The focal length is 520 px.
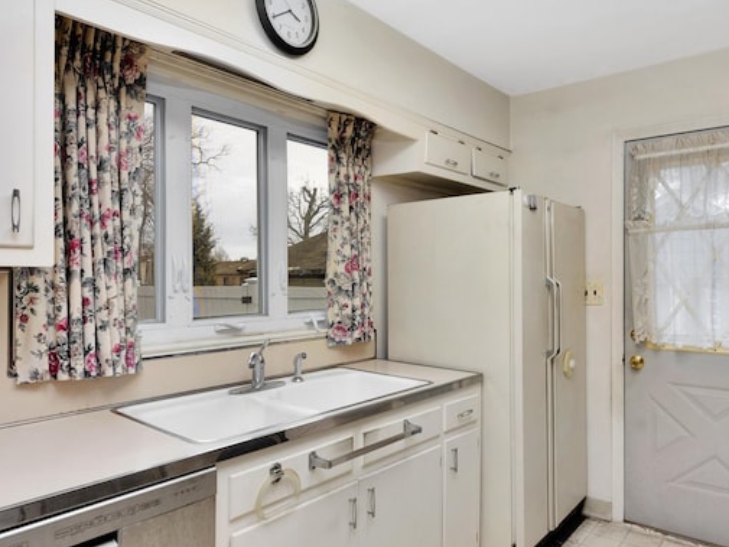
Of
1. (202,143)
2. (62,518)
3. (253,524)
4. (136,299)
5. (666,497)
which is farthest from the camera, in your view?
(666,497)

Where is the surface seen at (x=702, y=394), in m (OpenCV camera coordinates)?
(1.75, 0.63, 2.69)

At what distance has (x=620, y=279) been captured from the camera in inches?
115

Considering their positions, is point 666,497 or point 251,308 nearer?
point 251,308

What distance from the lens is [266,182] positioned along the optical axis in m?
2.31

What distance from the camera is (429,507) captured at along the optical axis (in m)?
2.04

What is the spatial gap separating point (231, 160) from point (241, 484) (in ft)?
4.40

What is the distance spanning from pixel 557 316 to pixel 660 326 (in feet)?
2.26

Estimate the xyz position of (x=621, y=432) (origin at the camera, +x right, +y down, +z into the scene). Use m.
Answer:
(1.44, 0.89, 2.91)

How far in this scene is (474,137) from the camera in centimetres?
296

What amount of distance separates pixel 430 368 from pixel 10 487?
1753mm

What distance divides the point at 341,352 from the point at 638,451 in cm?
177

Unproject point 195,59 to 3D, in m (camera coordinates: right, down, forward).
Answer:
(-0.60, -0.76, 1.88)

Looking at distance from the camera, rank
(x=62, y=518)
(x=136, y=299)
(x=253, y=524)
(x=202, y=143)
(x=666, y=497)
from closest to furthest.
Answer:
(x=62, y=518) < (x=253, y=524) < (x=136, y=299) < (x=202, y=143) < (x=666, y=497)

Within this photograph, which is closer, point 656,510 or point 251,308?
point 251,308

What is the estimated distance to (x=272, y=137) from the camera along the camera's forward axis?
231 cm

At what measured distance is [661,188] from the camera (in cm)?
280

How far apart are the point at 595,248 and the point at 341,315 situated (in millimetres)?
1567

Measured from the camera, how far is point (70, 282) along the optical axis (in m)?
1.55

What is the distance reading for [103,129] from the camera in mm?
1618

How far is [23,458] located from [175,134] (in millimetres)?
1195

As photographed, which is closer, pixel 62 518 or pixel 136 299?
pixel 62 518

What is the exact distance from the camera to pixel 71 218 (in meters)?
1.54
